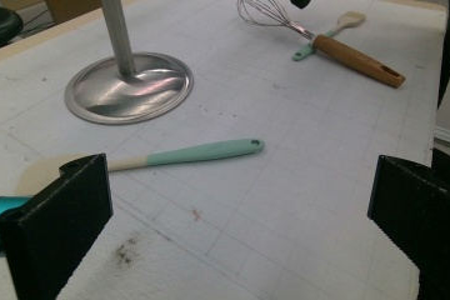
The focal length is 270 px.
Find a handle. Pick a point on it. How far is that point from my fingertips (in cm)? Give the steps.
Where the fingertips would meet: pixel (235, 167), depth ≈ 11.4 cm
Handle: pixel (348, 55), depth ≈ 33.8 cm
Forward = object depth − fingertip depth = 33.8 − 11.4 = 22.4 cm
Right of the fingertips ≈ 16.0 cm
Down from the fingertips ≈ -12.5 cm
Total distance = √(forward² + right² + down²) = √(22.4² + 16.0² + (-12.5)²) = 30.2 cm
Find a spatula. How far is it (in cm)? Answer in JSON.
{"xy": [40, 174], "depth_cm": 23.1}
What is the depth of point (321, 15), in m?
0.47
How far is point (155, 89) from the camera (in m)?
0.31
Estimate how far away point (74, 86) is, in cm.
31.4
